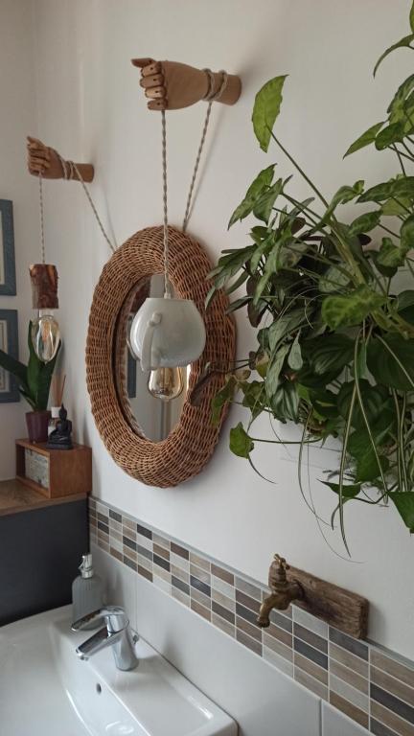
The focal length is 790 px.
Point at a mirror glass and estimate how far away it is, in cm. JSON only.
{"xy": [140, 386], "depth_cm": 168.4}
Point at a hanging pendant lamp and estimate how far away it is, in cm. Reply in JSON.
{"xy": [167, 315], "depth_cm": 132.2}
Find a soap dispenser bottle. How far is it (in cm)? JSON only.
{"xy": [86, 591], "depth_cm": 179.4}
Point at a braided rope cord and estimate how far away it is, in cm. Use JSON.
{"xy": [41, 218], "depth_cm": 205.2}
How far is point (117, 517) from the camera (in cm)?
181.9
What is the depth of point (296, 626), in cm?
134.3
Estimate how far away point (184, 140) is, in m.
1.54
